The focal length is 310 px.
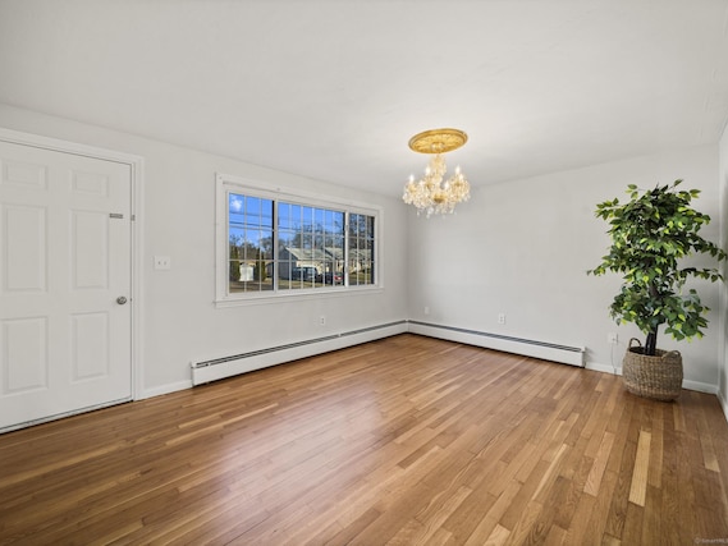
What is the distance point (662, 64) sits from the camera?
1876 mm

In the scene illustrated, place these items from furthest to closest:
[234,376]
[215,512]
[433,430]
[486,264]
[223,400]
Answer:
[486,264], [234,376], [223,400], [433,430], [215,512]

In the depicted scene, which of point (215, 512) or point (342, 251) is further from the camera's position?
point (342, 251)

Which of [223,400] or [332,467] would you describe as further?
[223,400]

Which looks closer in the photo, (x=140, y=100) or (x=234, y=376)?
(x=140, y=100)

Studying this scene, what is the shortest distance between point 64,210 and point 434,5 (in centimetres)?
300

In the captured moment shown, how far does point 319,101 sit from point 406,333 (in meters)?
4.30

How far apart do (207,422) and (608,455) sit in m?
2.87

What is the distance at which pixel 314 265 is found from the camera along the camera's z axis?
4.47m

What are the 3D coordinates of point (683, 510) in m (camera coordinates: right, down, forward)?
(1.63, 1.22, 1.66)

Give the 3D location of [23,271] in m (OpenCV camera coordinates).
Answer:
(-2.59, -0.01, 2.30)

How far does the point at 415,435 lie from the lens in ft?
7.62

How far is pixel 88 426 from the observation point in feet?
7.76

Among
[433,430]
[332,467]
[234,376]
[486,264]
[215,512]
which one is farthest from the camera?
[486,264]

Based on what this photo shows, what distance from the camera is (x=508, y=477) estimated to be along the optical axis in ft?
6.18

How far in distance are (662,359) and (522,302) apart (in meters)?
1.61

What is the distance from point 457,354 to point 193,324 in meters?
3.32

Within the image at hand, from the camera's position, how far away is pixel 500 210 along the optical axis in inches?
179

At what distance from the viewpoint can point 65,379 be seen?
8.14 ft

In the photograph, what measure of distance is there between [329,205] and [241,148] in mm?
1611

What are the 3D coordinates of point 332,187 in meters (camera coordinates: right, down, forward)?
(-0.47, -1.23, 4.50)

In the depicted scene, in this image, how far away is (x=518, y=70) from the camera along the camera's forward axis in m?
1.91

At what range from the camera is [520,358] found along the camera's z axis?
4.23m
